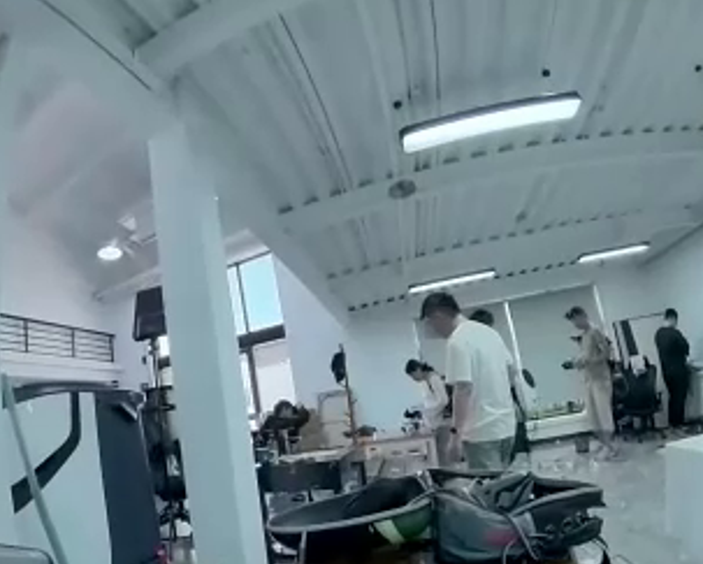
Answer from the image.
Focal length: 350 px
how far away is the spot at 119,458 from the camera in this shot
In cm, please. Number only.
Answer: 103
Give me the depth of the spot at 193,353. In cm, please. Number only.
Answer: 129
I want to know how far the spot at 82,411 is from the camera. In cm, please. Number only.
Answer: 97
Please tell me whether the spot at 430,451 or the spot at 462,356 is farther from the camera.
Answer: spot at 430,451
what depth is the spot at 309,207 at
In cm, please. Number only.
Answer: 327
